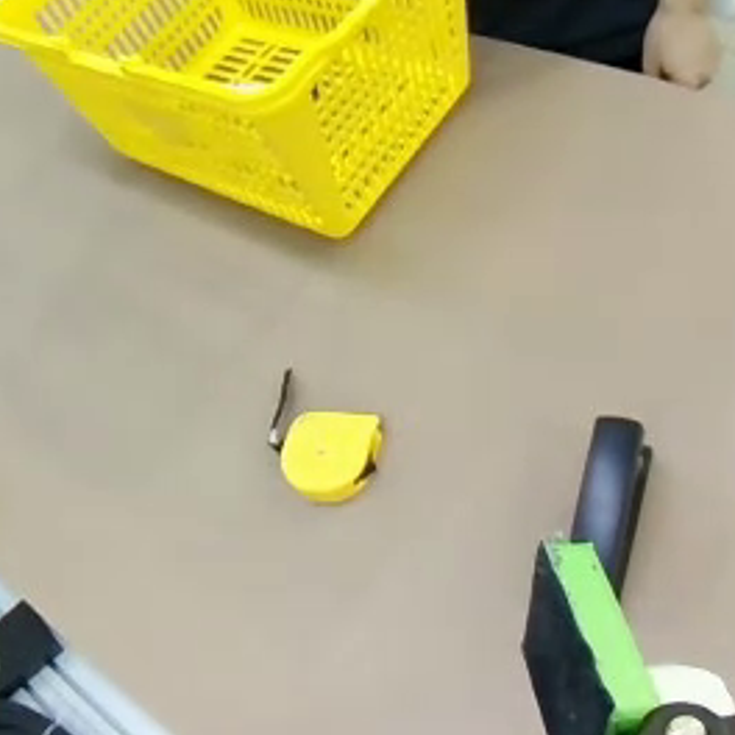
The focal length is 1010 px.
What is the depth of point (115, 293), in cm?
82.9
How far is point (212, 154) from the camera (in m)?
0.753
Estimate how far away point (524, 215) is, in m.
0.720
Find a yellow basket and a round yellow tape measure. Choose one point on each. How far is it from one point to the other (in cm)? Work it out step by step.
Yellow basket: pixel (251, 18), depth: about 97.0 cm
Round yellow tape measure: pixel (327, 452), depth: about 63.4 cm
Difference in the image plane: about 35.8 cm
Depth difference = 97.0 - 63.4 = 33.6 cm
Total distance = sqrt(difference in the image plane^2 + depth difference^2) = sqrt(35.8^2 + 33.6^2) = 49.1 cm
